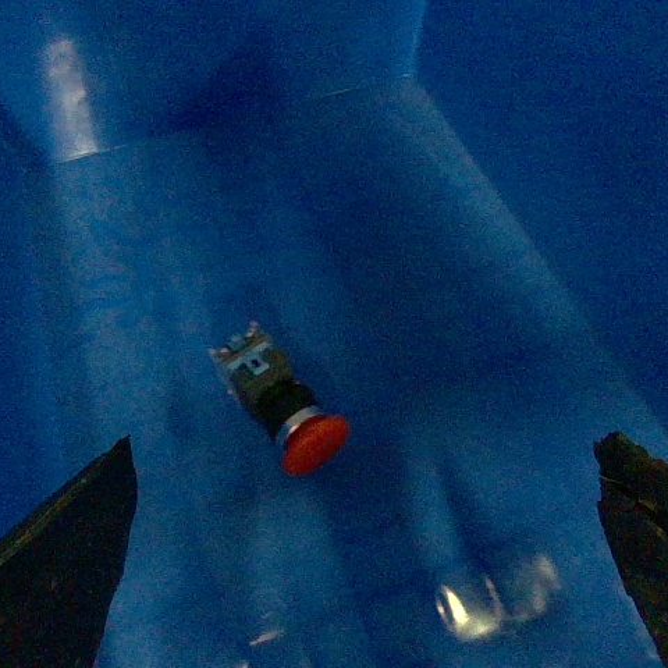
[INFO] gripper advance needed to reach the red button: 12 cm
